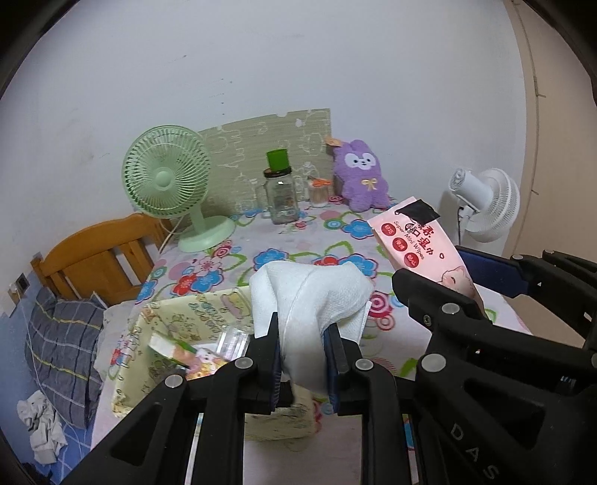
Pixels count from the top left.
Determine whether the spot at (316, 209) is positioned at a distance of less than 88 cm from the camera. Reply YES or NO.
YES
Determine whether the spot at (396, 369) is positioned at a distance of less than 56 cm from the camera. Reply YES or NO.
YES
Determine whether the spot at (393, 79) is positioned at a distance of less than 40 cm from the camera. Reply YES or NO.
NO
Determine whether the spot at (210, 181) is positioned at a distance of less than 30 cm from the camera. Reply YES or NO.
NO
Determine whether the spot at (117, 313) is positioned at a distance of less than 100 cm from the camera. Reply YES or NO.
YES
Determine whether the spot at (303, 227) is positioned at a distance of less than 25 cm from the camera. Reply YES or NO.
NO
